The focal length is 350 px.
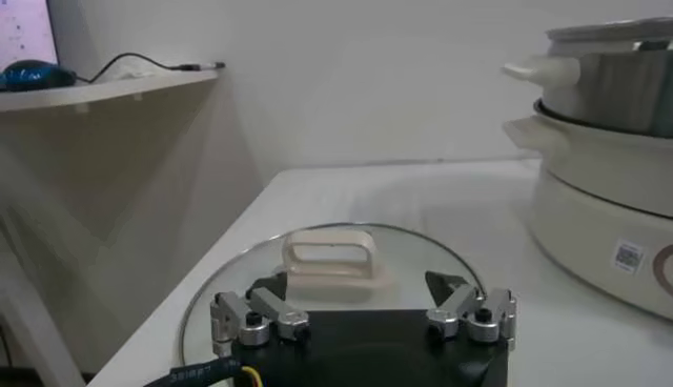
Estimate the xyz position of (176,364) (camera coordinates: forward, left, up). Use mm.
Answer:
(276, 132, -135)

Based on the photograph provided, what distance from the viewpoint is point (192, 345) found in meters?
0.290

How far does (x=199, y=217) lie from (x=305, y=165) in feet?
0.928

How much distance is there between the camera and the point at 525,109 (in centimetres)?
61.1

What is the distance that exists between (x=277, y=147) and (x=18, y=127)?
0.583 m

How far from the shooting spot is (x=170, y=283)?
87.0 cm

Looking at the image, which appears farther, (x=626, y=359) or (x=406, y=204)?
(x=406, y=204)

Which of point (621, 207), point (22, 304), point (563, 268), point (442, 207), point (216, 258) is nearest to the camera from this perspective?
point (621, 207)

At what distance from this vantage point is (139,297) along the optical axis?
90.3 cm

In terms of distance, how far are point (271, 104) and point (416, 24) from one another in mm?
298

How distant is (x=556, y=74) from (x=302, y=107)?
1.519 feet

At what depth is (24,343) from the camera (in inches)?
32.84

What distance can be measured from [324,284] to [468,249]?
6.90 inches

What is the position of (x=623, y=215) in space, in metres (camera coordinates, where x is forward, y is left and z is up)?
(0.264, -0.219, -0.014)

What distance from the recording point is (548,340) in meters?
0.266

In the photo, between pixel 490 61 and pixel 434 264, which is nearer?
pixel 434 264

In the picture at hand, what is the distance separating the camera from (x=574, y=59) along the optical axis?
27.3 cm

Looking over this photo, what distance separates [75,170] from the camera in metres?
0.775

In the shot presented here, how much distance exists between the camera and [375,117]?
65.2 centimetres

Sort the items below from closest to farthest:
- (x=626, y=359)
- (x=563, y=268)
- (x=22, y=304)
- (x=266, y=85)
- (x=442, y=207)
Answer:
(x=626, y=359), (x=563, y=268), (x=442, y=207), (x=266, y=85), (x=22, y=304)

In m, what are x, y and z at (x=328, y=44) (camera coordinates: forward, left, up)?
(0.612, 0.020, 0.270)

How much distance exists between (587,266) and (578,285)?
26 mm

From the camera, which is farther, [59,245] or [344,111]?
[59,245]
